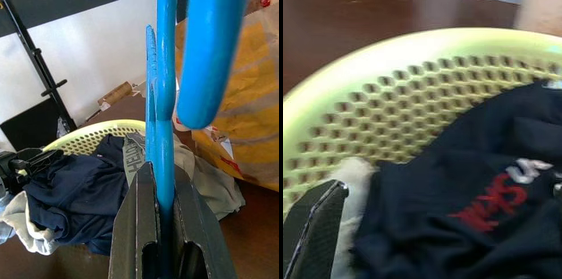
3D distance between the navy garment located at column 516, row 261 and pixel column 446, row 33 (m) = 0.162
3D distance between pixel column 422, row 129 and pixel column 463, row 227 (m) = 0.097
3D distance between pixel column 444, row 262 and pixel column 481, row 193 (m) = 0.049
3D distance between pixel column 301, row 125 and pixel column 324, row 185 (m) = 0.101
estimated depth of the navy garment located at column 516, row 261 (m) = 0.144
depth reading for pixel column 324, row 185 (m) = 0.103
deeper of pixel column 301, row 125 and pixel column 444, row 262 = pixel column 301, row 125
